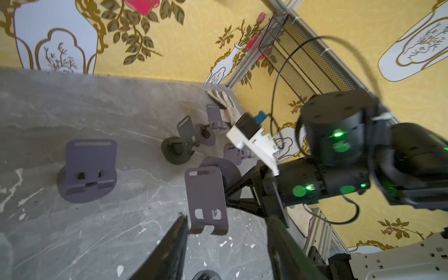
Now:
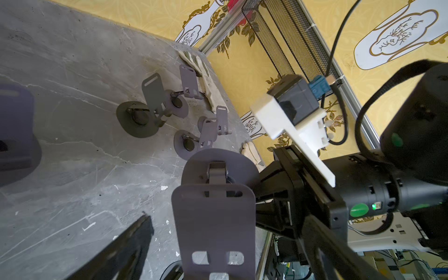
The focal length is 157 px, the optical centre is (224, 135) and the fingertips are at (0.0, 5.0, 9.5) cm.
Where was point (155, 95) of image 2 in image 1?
[186, 132]
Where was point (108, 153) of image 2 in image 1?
[155, 177]
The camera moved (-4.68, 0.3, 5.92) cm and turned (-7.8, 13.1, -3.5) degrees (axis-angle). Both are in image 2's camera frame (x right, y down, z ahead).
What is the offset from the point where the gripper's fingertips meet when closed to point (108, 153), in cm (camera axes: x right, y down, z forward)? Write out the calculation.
Same point in image 1: (155, 177)
Lens distortion: small
Without the rotation = (155, 177) rotated by (7.8, -13.1, 3.5) degrees = (107, 153)
Disparity in x = 107 - 108 = -1 px, too small to triangulate
Depth by eye ~ 26.4 cm
Right of the camera ~ -19.7 cm
Down from the camera ~ 2.8 cm
From the fingertips = (right, down, depth) - fingertips = (-19.7, 2.8, 26.4) - (0.0, 5.0, 9.5) = (-19.7, -2.2, 16.9) cm
Is that point where the fingertips would close? no
